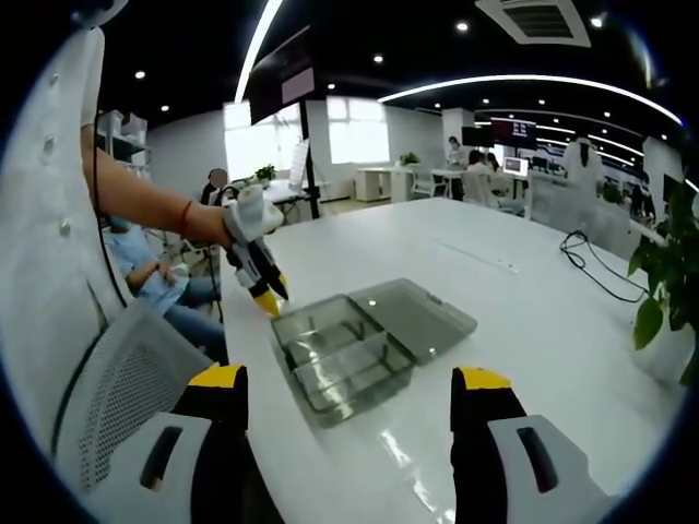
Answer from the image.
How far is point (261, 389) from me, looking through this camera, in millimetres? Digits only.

238

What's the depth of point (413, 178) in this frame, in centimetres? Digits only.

362.7

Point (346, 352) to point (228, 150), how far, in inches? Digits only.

206.3

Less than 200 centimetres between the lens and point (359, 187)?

No

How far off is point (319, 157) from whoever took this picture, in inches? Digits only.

189.3

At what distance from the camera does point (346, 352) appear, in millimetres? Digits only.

233

